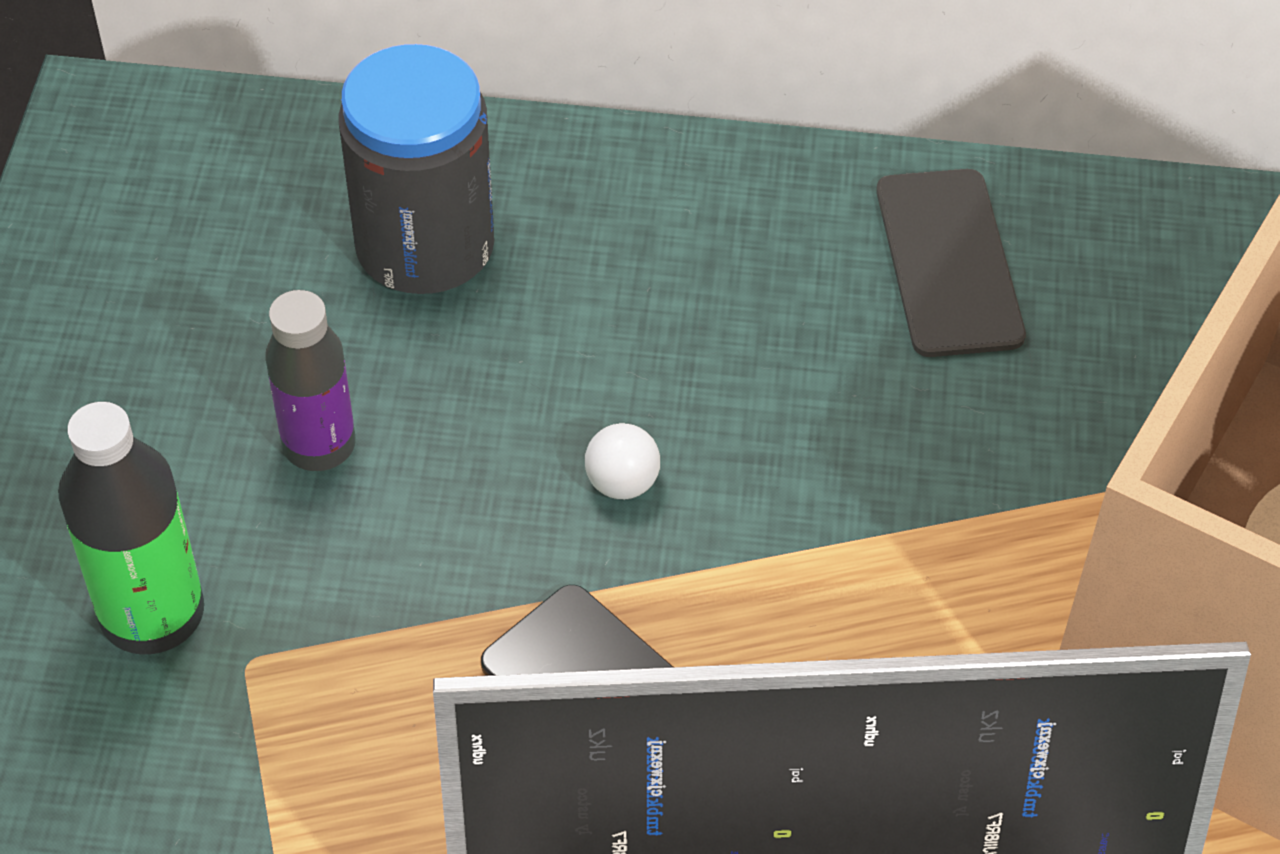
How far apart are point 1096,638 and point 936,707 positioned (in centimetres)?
17.4

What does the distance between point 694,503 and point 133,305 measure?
0.366 m

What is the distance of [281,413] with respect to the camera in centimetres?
136.1

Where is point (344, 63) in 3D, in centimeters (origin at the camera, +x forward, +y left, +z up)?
(173.3, 21.1, 25.9)

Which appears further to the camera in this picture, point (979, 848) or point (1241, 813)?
point (1241, 813)

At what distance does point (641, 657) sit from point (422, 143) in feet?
1.030

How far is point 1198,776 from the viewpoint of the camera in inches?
44.17

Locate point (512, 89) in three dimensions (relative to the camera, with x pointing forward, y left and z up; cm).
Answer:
(173.4, 9.1, 24.1)

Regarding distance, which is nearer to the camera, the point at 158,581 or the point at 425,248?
the point at 158,581

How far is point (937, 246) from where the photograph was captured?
1.490 m

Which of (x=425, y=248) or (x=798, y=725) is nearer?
(x=798, y=725)

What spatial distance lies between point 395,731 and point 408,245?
0.987 feet

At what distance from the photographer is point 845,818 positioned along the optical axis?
3.698 ft

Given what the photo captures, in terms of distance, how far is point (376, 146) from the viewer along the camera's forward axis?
1372 millimetres

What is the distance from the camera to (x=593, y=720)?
1071mm

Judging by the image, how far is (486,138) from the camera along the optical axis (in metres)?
1.408

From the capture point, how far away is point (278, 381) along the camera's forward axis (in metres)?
1.334
